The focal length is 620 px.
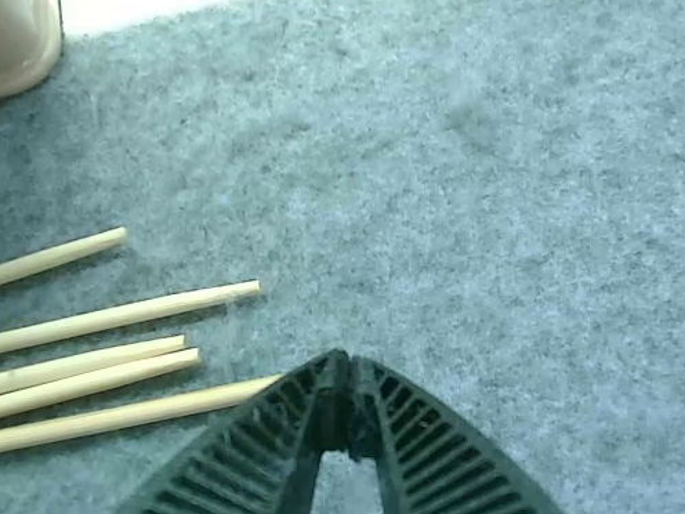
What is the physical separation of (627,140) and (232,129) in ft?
0.410

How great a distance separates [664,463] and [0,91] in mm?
231

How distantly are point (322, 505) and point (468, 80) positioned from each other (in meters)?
0.137

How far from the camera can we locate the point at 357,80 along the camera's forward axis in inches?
8.18

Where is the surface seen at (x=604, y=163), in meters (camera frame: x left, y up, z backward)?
(-0.080, 0.028, -0.185)

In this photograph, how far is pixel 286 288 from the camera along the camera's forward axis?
0.590 feet

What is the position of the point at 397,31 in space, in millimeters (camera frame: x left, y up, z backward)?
(-19, 78, -215)

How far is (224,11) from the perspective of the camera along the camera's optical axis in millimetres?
226

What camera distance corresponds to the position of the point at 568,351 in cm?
16.3

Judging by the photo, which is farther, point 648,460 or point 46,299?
point 46,299

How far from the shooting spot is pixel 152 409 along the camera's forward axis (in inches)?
6.49

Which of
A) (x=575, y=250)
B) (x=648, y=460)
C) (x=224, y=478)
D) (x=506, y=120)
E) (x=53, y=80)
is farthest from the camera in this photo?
(x=53, y=80)

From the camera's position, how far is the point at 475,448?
0.317 feet

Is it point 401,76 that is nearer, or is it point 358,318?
point 358,318

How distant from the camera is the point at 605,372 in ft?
0.525

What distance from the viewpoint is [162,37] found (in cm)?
22.4

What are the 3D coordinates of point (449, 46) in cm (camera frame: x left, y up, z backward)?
(-3.6, 7.2, -21.0)

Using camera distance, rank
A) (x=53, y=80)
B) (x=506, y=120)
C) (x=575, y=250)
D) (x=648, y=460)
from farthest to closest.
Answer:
(x=53, y=80) > (x=506, y=120) > (x=575, y=250) > (x=648, y=460)

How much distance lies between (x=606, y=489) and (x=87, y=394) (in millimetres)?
136

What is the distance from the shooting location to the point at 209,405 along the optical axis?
16.5 centimetres

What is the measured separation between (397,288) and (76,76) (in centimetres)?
13.5

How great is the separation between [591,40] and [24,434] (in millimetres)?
206
